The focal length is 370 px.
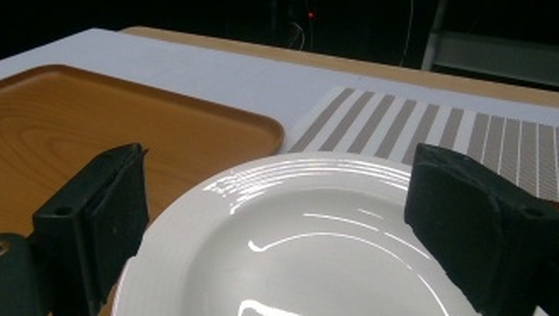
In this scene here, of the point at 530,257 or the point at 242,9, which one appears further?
the point at 242,9

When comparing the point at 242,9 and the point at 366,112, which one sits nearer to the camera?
the point at 366,112

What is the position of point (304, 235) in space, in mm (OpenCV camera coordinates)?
(16, 48, 234)

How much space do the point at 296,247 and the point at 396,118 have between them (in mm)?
206

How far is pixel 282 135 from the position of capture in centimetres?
32.9

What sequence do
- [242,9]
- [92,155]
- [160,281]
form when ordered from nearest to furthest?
[160,281] → [92,155] → [242,9]

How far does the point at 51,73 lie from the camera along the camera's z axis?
469mm

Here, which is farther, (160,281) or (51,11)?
(51,11)

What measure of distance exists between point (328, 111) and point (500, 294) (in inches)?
12.68

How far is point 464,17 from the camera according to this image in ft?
5.103

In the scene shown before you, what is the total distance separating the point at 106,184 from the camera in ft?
0.244

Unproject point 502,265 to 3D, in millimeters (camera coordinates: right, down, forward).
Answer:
(43, 21, 75)

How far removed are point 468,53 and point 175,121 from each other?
62.30 inches

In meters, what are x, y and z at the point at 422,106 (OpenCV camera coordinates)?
(0.148, -0.054, 0.399)

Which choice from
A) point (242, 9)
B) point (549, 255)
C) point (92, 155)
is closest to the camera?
point (549, 255)

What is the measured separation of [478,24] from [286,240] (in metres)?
1.645

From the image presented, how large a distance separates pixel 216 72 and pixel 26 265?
17.61 inches

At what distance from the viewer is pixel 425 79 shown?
19.34 inches

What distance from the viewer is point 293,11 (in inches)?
75.20

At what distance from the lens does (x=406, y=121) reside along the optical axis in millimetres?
372

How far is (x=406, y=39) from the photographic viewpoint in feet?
5.521

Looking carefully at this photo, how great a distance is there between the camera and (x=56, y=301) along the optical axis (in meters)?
0.066

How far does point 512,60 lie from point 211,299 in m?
1.731
